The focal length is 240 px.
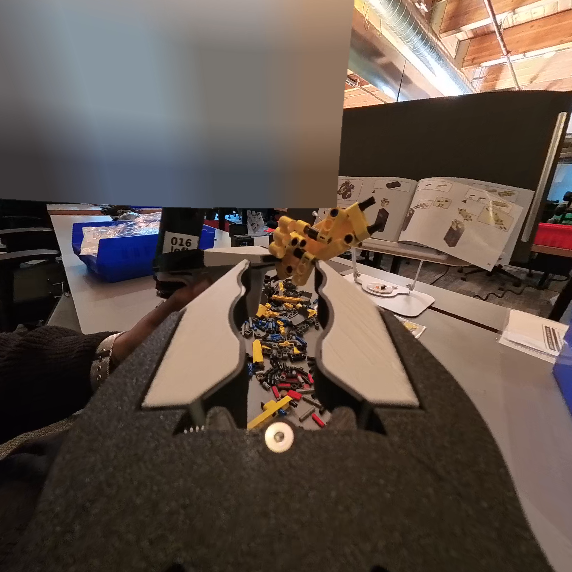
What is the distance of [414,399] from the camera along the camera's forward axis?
6.4cm

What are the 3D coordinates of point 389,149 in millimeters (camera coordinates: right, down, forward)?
(212, -281, 492)

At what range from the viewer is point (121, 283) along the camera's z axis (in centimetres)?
54.0

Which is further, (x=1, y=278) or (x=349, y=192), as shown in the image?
(x=1, y=278)

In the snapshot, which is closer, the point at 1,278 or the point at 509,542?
the point at 509,542

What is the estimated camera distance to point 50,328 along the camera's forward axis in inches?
10.30

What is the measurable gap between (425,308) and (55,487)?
23.51 inches

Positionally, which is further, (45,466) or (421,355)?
(45,466)

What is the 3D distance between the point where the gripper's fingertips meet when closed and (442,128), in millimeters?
503

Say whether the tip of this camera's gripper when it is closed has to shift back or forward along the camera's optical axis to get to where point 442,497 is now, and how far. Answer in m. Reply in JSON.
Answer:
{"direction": "back", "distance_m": 0.109}

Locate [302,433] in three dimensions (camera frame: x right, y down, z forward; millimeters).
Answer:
(4, 33, 53)

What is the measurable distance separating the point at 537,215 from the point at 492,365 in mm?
256

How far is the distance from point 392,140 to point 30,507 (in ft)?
2.390

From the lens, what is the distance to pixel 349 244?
0.468ft

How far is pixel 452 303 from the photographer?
0.576 meters

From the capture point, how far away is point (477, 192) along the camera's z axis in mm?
403

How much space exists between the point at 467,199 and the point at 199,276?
0.451 m

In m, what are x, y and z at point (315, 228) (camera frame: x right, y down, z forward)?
(0.019, -0.036, 0.152)

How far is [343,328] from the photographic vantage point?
86mm

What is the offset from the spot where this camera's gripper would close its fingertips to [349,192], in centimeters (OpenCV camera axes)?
(13.9, -19.1, 37.3)

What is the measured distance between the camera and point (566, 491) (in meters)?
0.209

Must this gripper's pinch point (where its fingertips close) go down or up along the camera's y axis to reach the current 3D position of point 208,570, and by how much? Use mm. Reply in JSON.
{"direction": "down", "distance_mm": 58}

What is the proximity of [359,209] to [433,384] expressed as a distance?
4.00 inches

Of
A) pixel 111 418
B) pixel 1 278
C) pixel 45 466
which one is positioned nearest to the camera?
pixel 111 418

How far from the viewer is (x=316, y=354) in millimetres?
78

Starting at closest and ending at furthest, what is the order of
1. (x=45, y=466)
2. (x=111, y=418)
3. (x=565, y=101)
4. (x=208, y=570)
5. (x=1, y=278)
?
(x=208, y=570) → (x=111, y=418) → (x=45, y=466) → (x=565, y=101) → (x=1, y=278)

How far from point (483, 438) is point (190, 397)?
72 mm
